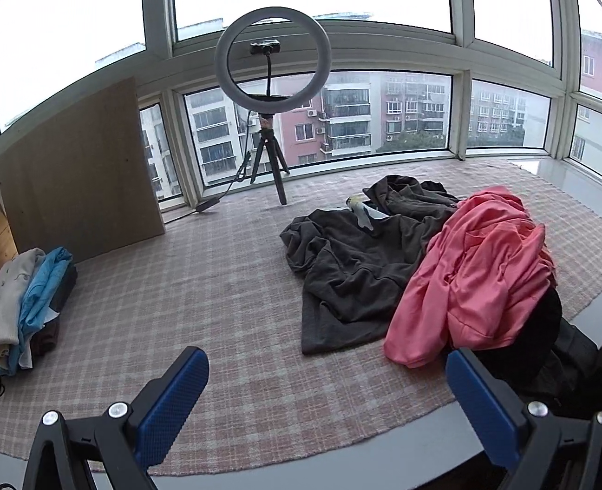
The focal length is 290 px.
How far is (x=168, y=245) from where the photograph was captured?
617 mm

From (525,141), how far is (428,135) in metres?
0.604

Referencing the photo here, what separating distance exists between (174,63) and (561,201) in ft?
3.728

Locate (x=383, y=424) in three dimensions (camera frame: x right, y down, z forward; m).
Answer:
(0.086, 0.192, 0.254)

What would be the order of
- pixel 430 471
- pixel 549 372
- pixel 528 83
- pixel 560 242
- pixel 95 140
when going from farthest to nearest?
pixel 528 83 > pixel 95 140 > pixel 560 242 > pixel 549 372 > pixel 430 471

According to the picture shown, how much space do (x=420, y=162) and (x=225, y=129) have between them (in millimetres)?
616

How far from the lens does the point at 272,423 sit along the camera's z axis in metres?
0.274

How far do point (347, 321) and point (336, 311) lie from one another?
0.020 meters

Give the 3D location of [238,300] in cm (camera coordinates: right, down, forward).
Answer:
(-10.1, 8.7, 44.3)

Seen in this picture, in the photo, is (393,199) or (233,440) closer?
(233,440)

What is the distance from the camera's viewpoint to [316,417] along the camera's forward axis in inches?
10.82

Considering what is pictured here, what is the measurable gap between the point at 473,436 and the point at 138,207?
2.560 ft

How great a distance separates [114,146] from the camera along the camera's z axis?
0.557 metres

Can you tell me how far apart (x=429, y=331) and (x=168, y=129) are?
2.392ft

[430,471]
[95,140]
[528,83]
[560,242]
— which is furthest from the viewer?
[528,83]

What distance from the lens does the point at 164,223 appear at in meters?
0.715

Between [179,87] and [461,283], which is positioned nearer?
[461,283]

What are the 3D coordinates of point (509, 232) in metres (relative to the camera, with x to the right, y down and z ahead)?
(0.250, -0.019, 0.280)

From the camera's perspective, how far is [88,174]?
0.561 m

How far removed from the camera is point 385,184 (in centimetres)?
54.0

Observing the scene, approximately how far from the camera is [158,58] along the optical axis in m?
0.525

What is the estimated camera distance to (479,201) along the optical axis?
0.347 m
